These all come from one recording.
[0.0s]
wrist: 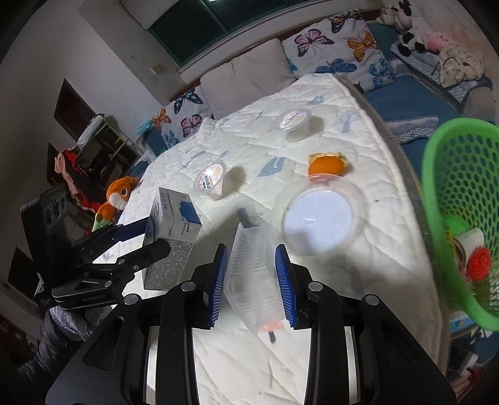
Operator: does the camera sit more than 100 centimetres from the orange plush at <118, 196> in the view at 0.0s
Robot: no
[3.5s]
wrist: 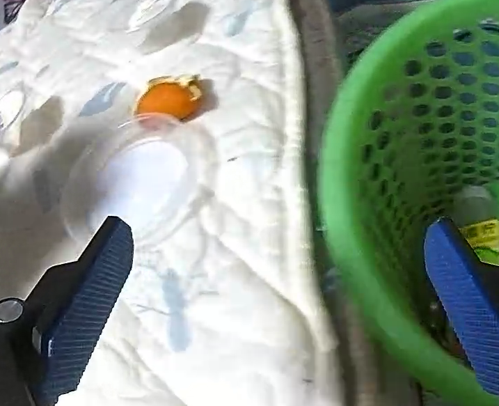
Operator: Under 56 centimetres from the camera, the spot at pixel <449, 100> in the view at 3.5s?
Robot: yes
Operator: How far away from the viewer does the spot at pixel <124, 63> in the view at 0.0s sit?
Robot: The depth is 105.9 centimetres.
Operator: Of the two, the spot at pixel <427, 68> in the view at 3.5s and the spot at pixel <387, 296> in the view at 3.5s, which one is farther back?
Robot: My answer is the spot at pixel <427, 68> in the view at 3.5s.
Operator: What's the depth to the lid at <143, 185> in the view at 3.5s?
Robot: Depth: 26.4 centimetres.
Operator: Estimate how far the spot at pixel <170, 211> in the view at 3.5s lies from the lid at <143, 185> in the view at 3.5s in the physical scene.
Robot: Straight line: 3.4 centimetres.
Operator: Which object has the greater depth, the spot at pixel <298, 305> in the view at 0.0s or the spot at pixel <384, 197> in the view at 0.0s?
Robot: The spot at pixel <384, 197> in the view at 0.0s is more distant.
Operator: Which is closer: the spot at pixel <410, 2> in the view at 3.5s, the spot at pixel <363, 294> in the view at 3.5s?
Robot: The spot at pixel <363, 294> in the view at 3.5s is the nearer one.
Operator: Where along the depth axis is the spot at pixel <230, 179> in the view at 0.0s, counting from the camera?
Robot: 32.7 centimetres.
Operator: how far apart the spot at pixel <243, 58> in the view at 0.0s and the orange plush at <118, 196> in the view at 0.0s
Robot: Just about 98.6 centimetres.
